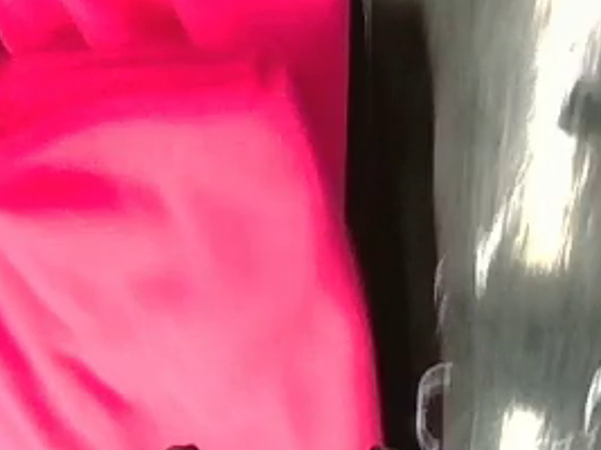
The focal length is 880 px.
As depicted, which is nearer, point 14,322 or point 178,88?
point 178,88

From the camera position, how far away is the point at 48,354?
28.5 cm

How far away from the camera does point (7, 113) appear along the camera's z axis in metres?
0.223

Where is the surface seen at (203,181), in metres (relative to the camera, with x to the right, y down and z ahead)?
(-0.020, -0.009, 0.189)

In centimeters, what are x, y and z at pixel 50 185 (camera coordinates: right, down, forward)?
(-6.3, -1.0, 22.6)

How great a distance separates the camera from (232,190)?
0.608 ft

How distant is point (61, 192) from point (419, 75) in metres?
0.098

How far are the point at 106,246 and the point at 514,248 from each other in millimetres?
104

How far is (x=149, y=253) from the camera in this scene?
21.8cm

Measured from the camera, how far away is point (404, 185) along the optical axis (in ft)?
0.630

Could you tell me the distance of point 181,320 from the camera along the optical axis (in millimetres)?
228

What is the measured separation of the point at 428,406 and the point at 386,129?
0.074 m

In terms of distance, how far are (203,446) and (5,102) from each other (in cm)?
11.1

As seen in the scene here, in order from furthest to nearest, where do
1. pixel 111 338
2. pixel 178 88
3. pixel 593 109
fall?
pixel 111 338
pixel 178 88
pixel 593 109

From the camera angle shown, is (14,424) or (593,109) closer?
(593,109)

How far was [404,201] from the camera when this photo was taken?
0.636 feet

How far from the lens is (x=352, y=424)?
210 mm

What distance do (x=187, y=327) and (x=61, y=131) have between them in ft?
0.190

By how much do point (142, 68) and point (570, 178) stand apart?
9.0cm

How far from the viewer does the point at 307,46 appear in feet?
0.583

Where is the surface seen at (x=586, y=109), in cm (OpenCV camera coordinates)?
(5.0, -2.0, 16.0)

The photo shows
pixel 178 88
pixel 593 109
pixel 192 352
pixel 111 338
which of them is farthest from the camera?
pixel 111 338

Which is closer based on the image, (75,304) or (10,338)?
(75,304)
